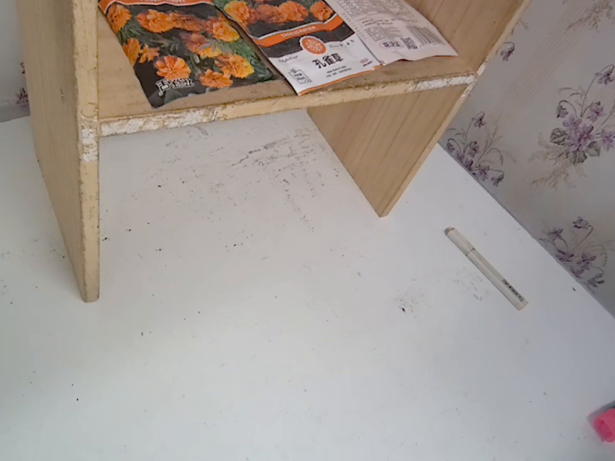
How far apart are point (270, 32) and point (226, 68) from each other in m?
0.078

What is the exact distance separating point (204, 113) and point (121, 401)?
9.71 inches

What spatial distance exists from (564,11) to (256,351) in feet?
2.021

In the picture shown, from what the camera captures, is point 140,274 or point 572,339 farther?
point 572,339

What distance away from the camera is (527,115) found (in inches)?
31.30

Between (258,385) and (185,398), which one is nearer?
(185,398)

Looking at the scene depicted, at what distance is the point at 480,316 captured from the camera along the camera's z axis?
0.618 metres

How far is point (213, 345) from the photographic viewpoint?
473mm

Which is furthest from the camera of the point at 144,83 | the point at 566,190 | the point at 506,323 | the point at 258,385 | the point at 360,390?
the point at 566,190

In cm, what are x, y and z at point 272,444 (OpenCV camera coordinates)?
(-3.4, 18.4, 43.6)

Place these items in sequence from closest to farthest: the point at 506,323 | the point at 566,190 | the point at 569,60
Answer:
the point at 506,323 → the point at 569,60 → the point at 566,190

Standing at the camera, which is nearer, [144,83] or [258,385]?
[144,83]

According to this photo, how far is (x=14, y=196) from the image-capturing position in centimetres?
49.1

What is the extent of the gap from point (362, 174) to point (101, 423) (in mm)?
439

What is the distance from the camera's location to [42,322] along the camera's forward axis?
1.398ft

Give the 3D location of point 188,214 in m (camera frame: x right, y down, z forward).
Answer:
(-0.141, -0.016, 0.556)

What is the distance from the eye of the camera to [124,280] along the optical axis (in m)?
0.479

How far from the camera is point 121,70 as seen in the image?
33.9cm

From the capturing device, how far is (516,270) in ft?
2.266

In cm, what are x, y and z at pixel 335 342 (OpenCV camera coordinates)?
(2.7, 11.4, 52.4)

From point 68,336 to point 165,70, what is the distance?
0.248m

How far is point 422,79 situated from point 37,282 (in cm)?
40.9

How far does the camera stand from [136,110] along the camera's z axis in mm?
322
